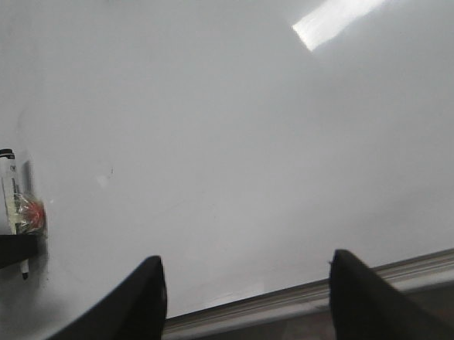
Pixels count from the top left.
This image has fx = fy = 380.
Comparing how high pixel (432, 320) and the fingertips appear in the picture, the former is lower.
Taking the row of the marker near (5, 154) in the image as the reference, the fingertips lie below it.
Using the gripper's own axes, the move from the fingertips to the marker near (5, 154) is 25.7 cm to the left, 5.1 cm down and 29.8 cm forward.
